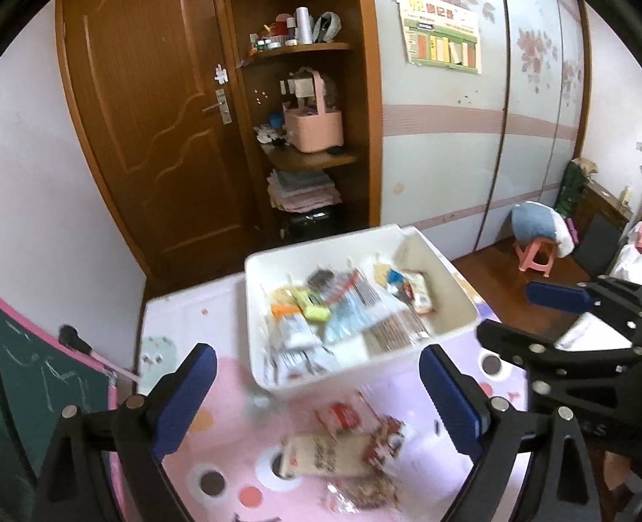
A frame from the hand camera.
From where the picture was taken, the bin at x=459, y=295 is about 36.2 cm away.
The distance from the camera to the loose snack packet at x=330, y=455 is 26.9 cm.
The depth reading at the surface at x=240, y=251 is 165.0 cm.
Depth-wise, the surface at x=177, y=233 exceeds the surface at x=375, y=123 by 64.5 cm.
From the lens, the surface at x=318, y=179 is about 125.3 cm away.
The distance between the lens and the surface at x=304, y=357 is 33.4 cm.
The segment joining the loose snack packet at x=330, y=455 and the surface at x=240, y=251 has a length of 151.1 cm.
